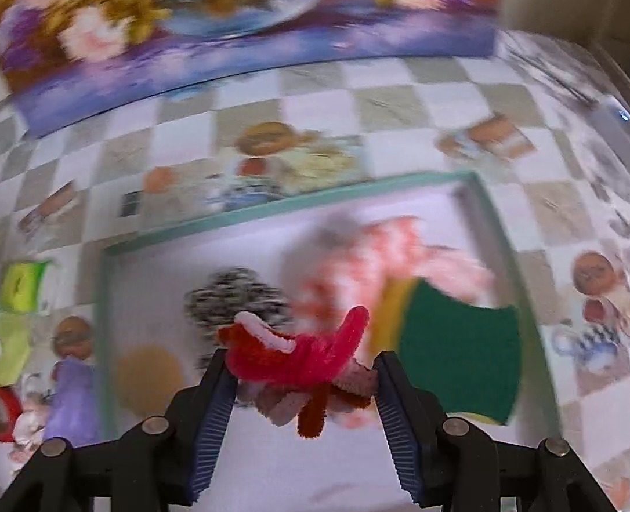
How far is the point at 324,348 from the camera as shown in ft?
0.347

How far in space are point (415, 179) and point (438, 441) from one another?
0.206m

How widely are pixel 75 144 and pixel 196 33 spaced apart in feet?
0.623

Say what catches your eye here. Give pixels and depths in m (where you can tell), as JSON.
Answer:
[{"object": "pink patterned cloth", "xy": [388, 256], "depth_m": 0.194}, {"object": "green sponge", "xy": [460, 355], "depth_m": 0.173}, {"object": "checked tablecloth", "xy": [411, 100], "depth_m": 0.310}, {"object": "black-and-white scrunchie", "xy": [237, 302]}]

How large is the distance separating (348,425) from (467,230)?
6.49 inches

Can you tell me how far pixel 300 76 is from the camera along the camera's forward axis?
334mm

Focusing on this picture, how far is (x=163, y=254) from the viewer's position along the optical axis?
261mm

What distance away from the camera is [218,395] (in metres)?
0.089

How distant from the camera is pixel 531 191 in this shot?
0.267 m

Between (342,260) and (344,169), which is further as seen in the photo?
(344,169)

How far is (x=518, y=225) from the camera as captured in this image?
25.7 centimetres

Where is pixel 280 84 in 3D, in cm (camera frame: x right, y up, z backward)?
(-3.4, 17.5, -33.2)

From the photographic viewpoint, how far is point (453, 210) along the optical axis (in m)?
0.262

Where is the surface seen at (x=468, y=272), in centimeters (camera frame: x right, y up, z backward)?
(11.1, -1.1, -24.2)

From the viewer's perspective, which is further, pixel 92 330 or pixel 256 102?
pixel 256 102

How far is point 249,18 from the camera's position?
0.296m

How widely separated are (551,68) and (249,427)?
50.7 cm

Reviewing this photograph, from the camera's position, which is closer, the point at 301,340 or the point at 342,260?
the point at 301,340
